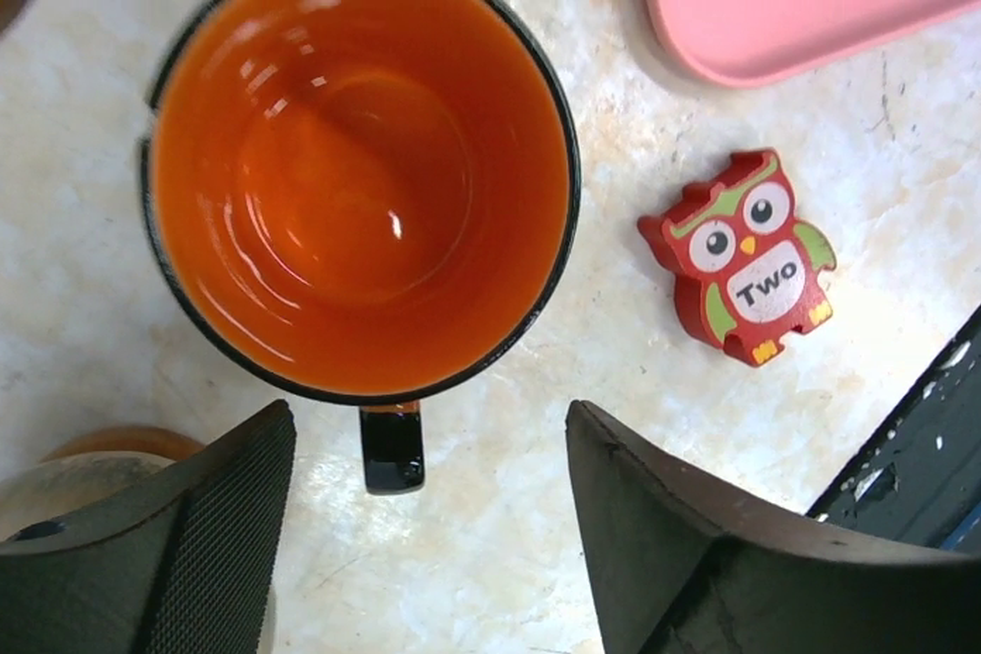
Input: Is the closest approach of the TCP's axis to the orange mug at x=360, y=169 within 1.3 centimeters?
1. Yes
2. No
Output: 2.
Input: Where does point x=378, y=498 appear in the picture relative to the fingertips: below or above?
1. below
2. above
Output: 1.
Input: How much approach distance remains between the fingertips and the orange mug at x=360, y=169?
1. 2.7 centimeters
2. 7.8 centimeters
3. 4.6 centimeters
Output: 2.
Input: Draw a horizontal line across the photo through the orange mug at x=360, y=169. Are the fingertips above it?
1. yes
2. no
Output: 2.
